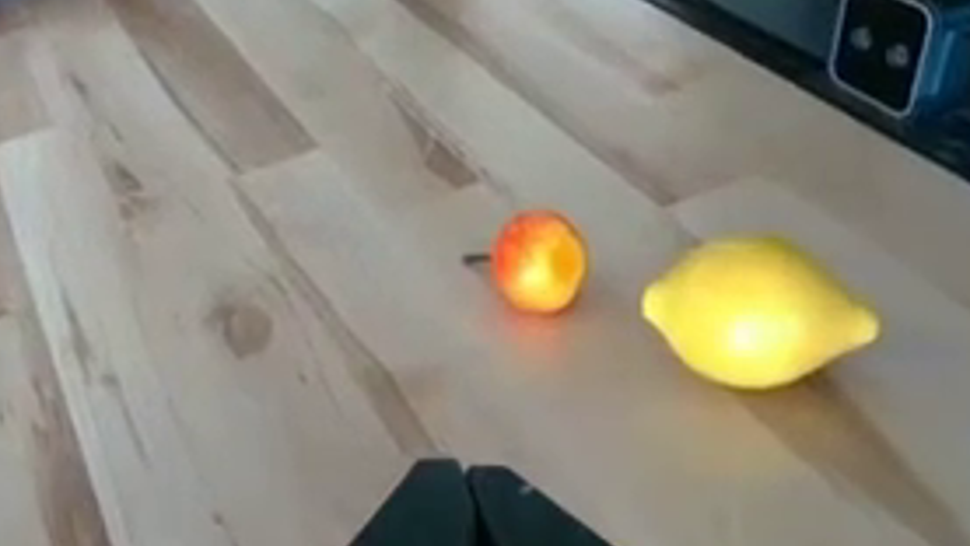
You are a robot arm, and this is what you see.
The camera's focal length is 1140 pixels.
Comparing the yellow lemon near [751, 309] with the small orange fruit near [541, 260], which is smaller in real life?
the small orange fruit
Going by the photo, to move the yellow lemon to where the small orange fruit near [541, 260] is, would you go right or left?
left
